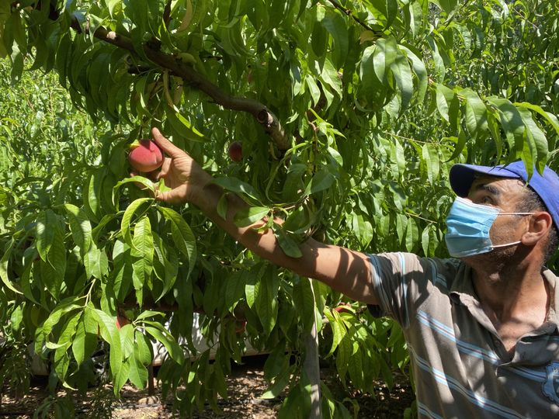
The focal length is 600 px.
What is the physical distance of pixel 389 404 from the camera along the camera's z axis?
16.1 feet

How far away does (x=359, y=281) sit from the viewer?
1618mm

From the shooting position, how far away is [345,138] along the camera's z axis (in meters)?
1.66

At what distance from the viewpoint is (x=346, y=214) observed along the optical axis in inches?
85.8

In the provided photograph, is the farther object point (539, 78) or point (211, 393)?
point (539, 78)

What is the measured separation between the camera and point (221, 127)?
6.93 feet

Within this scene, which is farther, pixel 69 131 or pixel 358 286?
pixel 69 131

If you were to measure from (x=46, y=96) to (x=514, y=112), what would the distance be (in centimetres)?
477

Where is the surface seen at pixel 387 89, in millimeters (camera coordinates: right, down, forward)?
(249, -276, 1371)

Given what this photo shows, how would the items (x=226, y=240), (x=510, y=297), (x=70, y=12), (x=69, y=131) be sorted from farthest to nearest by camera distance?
(x=69, y=131)
(x=226, y=240)
(x=510, y=297)
(x=70, y=12)

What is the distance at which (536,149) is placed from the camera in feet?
3.84

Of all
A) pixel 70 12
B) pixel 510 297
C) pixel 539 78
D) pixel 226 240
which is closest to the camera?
pixel 70 12

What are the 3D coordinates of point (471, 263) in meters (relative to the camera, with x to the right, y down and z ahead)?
(0.50, 0.14, 1.56)

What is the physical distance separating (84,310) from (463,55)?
441 centimetres

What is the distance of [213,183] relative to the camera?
1.43m

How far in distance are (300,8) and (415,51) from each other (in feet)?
1.15

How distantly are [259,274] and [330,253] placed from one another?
0.19 m

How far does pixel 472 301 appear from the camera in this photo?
5.08ft

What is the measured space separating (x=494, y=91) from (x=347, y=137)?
8.00 feet

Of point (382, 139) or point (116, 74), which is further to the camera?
point (382, 139)

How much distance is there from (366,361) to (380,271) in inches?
33.2

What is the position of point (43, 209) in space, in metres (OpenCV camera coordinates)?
(-0.56, 0.00, 1.41)

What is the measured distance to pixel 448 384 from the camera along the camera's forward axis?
1.53 metres
